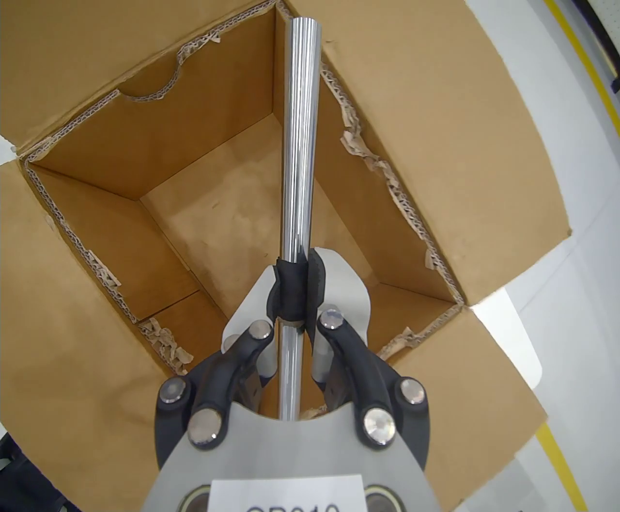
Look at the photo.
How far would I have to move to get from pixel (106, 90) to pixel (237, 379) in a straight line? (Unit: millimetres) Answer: approx. 218mm
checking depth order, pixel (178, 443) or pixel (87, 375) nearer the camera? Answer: pixel (178, 443)
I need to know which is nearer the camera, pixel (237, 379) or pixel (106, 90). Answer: pixel (237, 379)
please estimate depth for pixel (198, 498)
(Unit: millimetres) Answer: approx. 52mm
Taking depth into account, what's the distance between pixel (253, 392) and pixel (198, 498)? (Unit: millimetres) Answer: approx. 30mm
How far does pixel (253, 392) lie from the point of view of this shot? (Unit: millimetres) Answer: approx. 80mm
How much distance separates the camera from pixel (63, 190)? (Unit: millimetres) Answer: approx. 180mm
